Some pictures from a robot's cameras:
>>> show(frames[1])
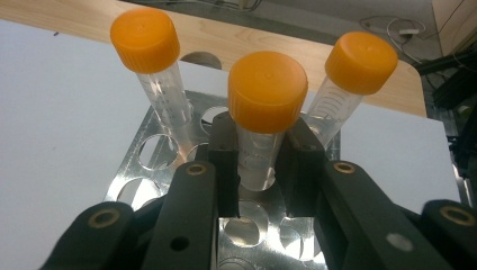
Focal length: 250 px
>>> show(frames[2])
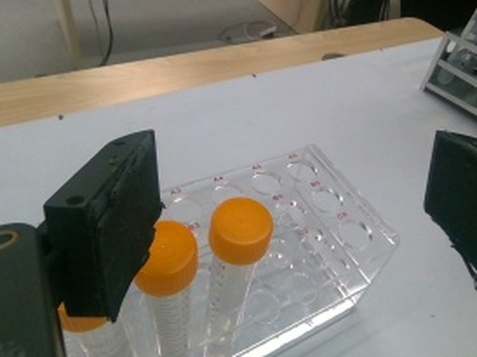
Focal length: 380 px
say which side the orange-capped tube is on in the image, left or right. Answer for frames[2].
left
